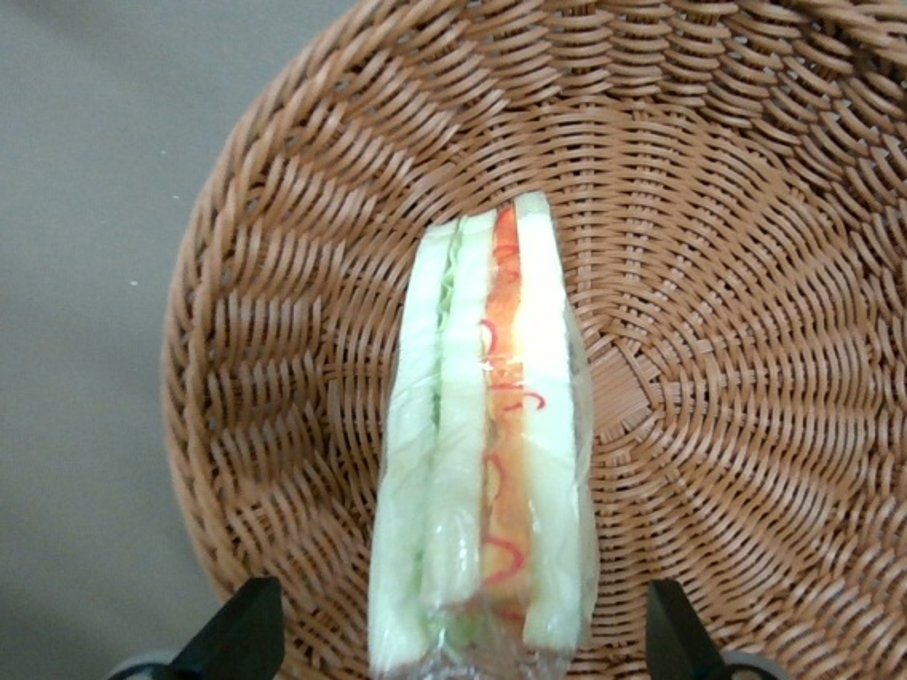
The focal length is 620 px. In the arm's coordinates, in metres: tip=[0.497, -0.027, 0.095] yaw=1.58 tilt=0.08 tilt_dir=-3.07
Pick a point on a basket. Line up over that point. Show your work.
Basket: pixel (783, 182)
Spot straight below the gripper: (469, 589)
Gap right in the image ~ 0.114 m
Gap up in the image ~ 0.123 m
Image right, in the arm's axes = (cos(yaw), sin(yaw)) = (cos(1.58), sin(1.58)) = (-0.009, 1.000)
Image up, in the arm's axes = (-sin(yaw), cos(yaw)) = (-1.000, -0.009)
Move = gap right * image right + gap up * image up = 0.114 * (-0.009, 1.000) + 0.123 * (-1.000, -0.009) = (-0.124, 0.113) m
Goal = tip + move = (0.497, -0.027) + (-0.124, 0.113) = (0.373, 0.086) m
Length of the move = sqrt((-0.124)**2 + 0.113**2) = 0.168 m
Lined up already (within 0.02 m)? 0.168 >= 0.02, so no
